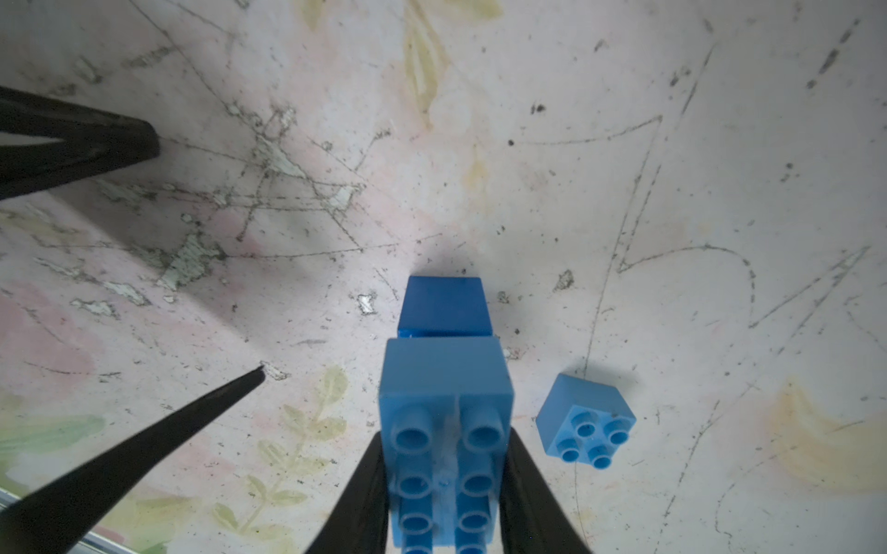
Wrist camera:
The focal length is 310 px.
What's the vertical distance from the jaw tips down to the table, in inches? approximately 2.3 inches
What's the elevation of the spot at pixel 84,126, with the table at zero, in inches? approximately 0.9 inches
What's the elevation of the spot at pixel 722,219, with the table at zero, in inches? approximately 0.0 inches
